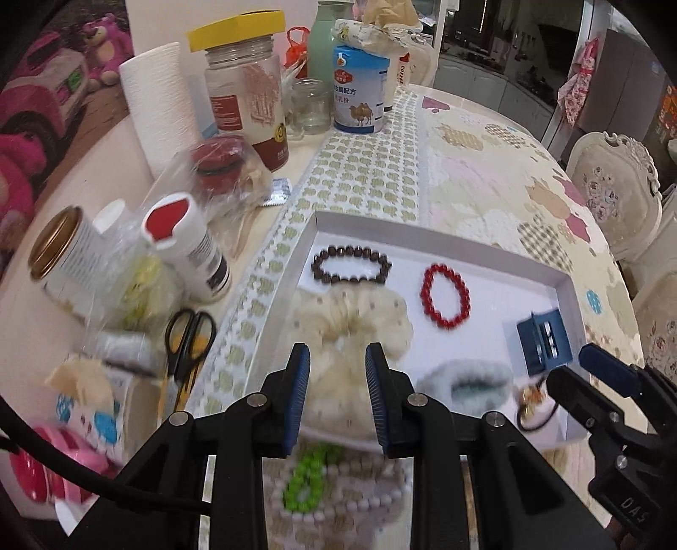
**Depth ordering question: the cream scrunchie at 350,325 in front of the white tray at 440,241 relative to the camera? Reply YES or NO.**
YES

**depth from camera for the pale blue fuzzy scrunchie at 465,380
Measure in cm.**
Approximately 16.8 cm.

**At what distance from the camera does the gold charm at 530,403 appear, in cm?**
It's 18.4 cm away.

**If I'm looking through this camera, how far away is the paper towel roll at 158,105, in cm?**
It's 19.5 cm away.

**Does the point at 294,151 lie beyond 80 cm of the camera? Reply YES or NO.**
NO

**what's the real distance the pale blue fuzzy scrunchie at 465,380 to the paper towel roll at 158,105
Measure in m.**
Close to 0.416 m.

